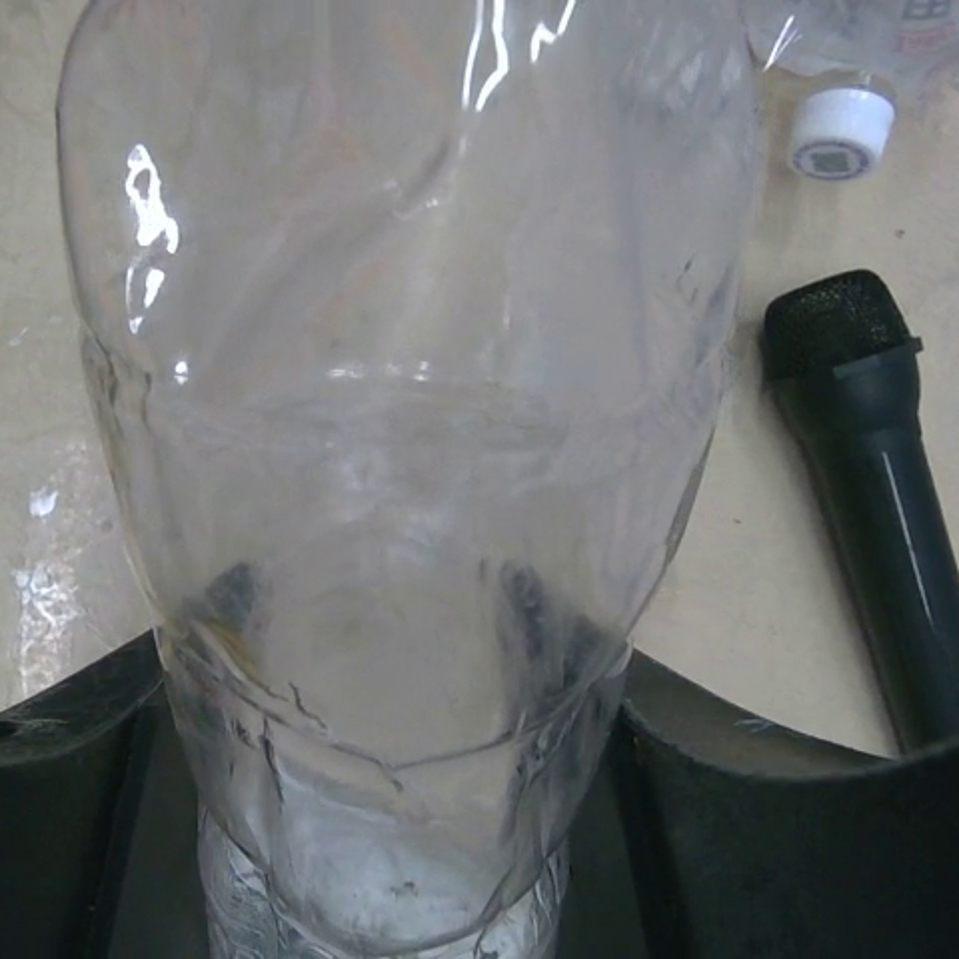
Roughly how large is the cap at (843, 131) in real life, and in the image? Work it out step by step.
Real span ≈ 2.9 cm
Opposite edges: (843, 88), (843, 178)
Span in pixels = 178 - 88 = 90 px
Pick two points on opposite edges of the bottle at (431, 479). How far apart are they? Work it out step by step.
Real span ≈ 21.6 cm
Opposite edges: (114, 479), (696, 479)
Span in pixels = 696 - 114 = 582 px
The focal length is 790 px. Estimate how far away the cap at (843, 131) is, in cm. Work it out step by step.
Depth = focal length · real span / span in pixels = 790 · 2.9 / 90 = 25.5 cm
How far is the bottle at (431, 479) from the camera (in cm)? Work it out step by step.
Depth = focal length · real span / span in pixels = 790 · 21.6 / 582 = 29.3 cm
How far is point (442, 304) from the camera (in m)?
0.290
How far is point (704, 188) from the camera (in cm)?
30.6
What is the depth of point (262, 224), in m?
0.283
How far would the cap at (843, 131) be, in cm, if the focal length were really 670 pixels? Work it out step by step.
Depth = focal length · real span / span in pixels = 670 · 2.9 / 90 = 21.6 cm
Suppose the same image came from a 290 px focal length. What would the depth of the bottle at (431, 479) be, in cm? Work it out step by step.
Depth = focal length · real span / span in pixels = 290 · 21.6 / 582 = 10.8 cm
